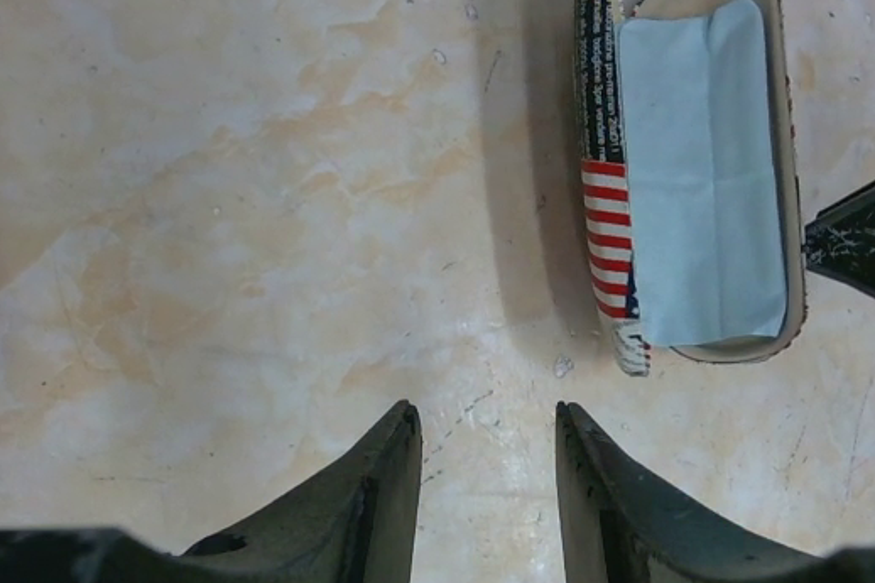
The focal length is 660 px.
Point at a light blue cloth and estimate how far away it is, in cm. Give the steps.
Location: (710, 279)
Endpoints: (687, 19), (716, 340)
Span in pixels = √((716 − 687)² + (340 − 19)²) = 322 px
True span ≈ 13.5 cm
Distance = focal length × true span / span in pixels = 660 × 13.5 / 322 = 27.7 cm
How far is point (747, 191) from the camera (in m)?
0.261
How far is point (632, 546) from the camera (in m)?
0.073
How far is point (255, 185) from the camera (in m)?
0.226
